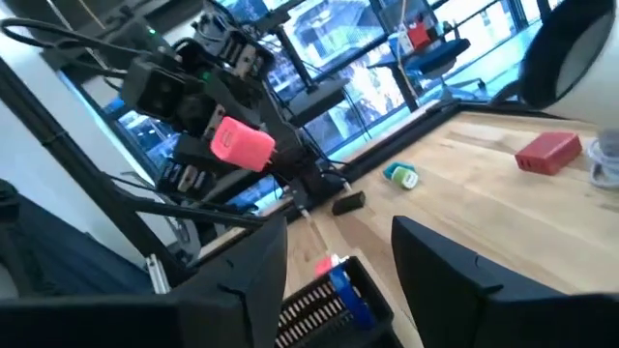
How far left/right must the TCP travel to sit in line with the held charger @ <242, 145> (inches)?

2.8 inches left

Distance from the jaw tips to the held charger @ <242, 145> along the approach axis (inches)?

5.9 inches

